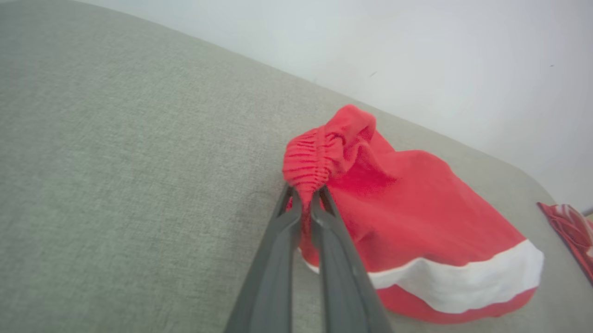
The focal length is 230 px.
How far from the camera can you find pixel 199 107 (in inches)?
8.47

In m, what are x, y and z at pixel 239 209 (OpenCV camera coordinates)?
(-0.043, 0.026, 0.166)

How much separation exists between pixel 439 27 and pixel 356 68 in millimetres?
184

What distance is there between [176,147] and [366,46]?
0.473m

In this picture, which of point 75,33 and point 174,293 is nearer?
point 174,293

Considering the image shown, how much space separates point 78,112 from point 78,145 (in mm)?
36

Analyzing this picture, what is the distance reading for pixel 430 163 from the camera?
190mm

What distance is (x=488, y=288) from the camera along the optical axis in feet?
0.480

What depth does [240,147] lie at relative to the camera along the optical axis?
202mm

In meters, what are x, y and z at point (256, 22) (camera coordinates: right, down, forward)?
(-0.085, -0.316, 0.454)

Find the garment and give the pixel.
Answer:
[416, 218]

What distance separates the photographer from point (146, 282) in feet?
0.401

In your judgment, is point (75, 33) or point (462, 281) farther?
point (75, 33)

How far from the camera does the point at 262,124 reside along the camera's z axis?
0.232 m

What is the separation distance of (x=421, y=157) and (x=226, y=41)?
1.572ft

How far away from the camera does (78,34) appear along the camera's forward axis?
0.228 metres

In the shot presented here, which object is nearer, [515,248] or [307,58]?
[515,248]

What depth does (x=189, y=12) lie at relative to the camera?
440 mm
